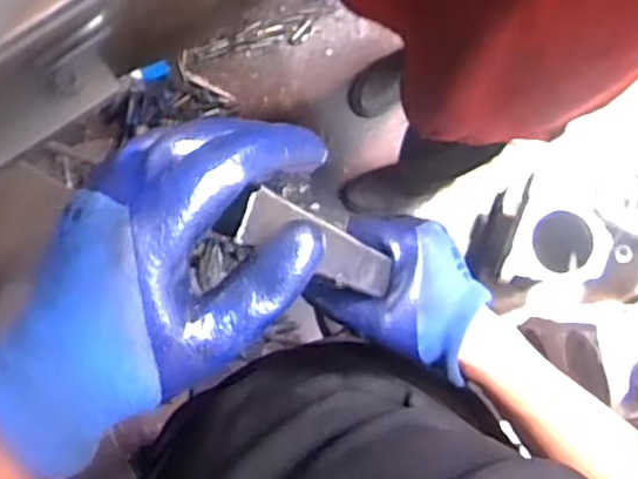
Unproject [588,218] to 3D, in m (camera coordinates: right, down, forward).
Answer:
(0.500, -0.038, 1.297)

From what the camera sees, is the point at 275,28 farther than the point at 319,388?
Yes

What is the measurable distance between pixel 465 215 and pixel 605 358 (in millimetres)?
497

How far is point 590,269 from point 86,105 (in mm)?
1100

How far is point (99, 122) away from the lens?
1380 millimetres

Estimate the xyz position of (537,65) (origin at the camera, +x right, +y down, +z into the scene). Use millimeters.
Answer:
(222, -177, 708)

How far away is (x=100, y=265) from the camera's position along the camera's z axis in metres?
0.26

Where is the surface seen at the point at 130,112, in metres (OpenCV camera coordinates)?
(-0.380, -0.257, 1.396)

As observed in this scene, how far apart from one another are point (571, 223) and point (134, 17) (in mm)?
926

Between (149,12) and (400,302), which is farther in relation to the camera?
(149,12)

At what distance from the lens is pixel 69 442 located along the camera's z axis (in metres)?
0.27

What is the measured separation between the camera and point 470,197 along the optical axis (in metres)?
1.51

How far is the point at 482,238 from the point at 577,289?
0.21 metres

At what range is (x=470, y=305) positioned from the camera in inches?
18.41

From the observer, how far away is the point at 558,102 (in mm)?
801

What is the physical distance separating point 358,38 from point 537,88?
0.81 meters

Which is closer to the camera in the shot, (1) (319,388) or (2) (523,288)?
(1) (319,388)

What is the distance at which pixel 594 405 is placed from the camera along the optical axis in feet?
3.69

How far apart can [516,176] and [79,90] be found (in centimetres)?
111.8

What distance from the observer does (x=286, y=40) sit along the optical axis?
1.49 metres

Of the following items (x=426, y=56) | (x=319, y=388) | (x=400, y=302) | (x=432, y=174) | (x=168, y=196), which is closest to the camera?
(x=168, y=196)

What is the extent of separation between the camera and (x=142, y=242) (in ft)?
0.85

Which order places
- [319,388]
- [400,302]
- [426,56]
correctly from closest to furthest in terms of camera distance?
[400,302] → [319,388] → [426,56]
